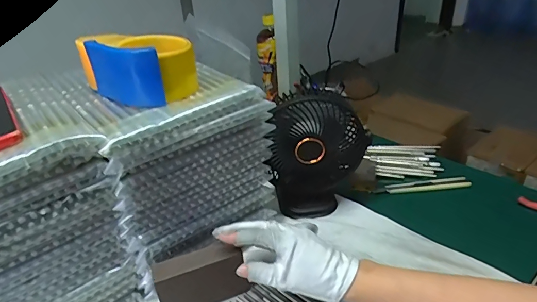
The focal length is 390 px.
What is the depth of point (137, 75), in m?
0.411
